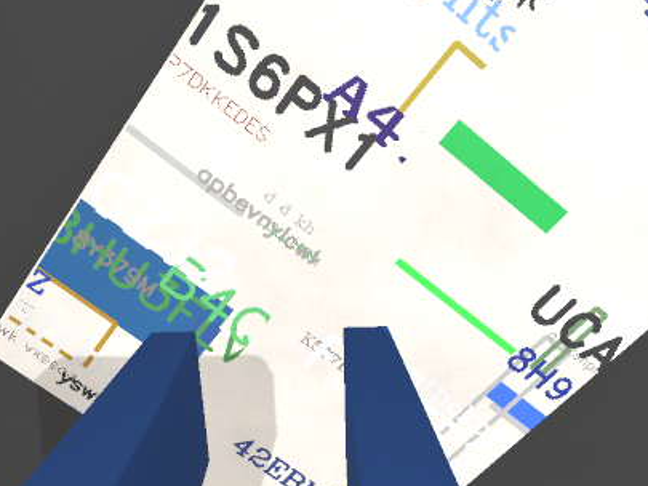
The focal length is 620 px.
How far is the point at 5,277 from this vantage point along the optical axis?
21.1 cm

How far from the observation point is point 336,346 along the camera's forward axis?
0.194m

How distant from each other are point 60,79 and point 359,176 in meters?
0.093

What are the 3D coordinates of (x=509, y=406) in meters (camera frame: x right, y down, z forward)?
(0.059, 0.052, 0.195)

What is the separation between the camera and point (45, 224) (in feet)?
0.664

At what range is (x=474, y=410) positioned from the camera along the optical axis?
0.644 feet

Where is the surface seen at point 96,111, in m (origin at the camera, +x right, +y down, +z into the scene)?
(-0.068, -0.039, 0.188)

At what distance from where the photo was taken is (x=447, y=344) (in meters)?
0.190

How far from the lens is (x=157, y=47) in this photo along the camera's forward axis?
0.590 feet

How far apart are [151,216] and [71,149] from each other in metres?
0.034

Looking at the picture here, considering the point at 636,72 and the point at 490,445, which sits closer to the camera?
the point at 636,72

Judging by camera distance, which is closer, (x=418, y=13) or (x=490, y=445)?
(x=418, y=13)

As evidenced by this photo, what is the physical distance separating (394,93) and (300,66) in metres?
0.026

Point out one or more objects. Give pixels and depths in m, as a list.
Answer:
- book [402, 202]: 0.176 m

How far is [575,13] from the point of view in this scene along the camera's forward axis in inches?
6.12

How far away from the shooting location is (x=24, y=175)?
197 mm

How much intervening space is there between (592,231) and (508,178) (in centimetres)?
2.9
